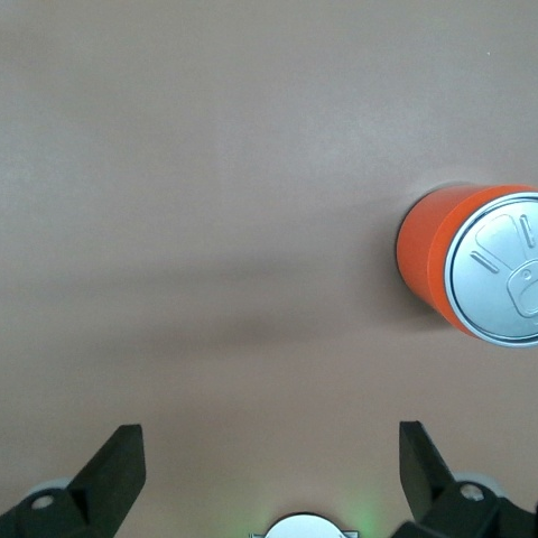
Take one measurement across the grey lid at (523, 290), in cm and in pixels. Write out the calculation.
Physical size ≈ 16.3 cm
Opposite edges: (523, 193), (523, 345)
Size in pixels = 345 − 193 = 152 px
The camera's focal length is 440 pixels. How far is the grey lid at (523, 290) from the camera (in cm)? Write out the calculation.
Depth = focal length × physical size / size in pixels = 440 × 16.3 / 152 = 47.2 cm
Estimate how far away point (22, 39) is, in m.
0.599
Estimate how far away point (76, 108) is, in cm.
61.4
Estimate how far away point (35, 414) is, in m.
0.706
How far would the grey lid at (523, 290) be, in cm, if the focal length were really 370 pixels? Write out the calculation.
Depth = focal length × physical size / size in pixels = 370 × 16.3 / 152 = 39.7 cm
